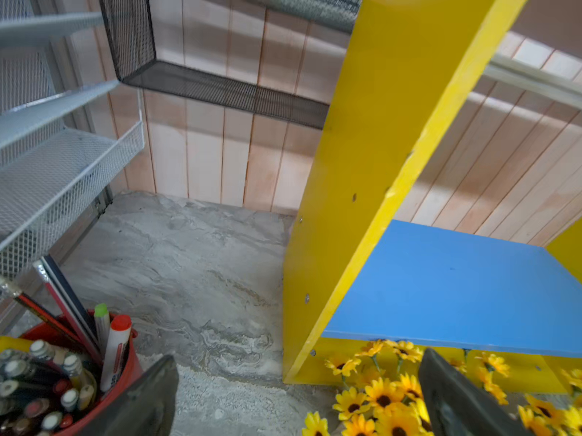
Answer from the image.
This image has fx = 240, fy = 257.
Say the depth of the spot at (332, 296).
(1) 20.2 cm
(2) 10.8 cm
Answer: (1)
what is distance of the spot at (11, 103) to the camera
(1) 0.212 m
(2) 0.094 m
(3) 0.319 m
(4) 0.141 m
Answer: (3)
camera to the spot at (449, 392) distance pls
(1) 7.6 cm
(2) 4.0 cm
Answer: (1)
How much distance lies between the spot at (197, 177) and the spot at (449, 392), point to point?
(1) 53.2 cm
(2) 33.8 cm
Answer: (1)
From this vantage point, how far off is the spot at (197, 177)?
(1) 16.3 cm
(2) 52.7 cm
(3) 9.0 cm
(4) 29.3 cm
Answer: (2)
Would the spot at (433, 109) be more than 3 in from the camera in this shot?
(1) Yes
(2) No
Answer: (1)
